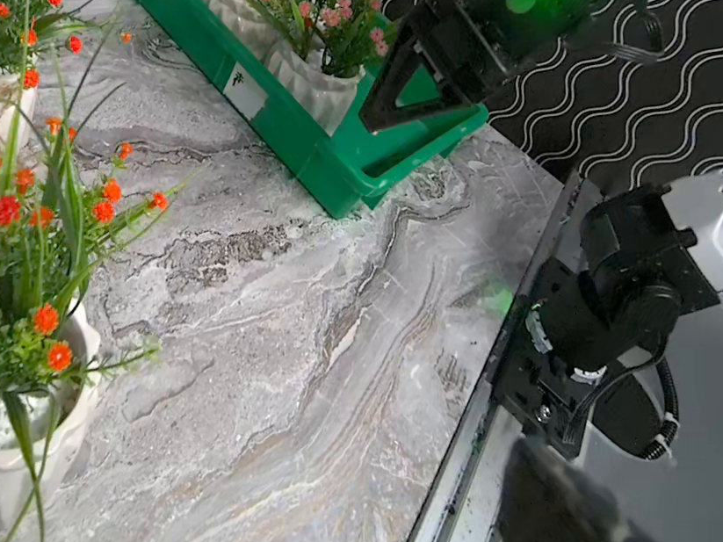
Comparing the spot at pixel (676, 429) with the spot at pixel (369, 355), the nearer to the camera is the spot at pixel (369, 355).
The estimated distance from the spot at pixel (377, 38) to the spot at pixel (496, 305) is 25.2 cm.
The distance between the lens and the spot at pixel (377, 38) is 50.9 cm.
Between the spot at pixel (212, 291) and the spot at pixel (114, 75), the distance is 21.9 cm.
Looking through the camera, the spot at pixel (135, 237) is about 40.7 cm away.
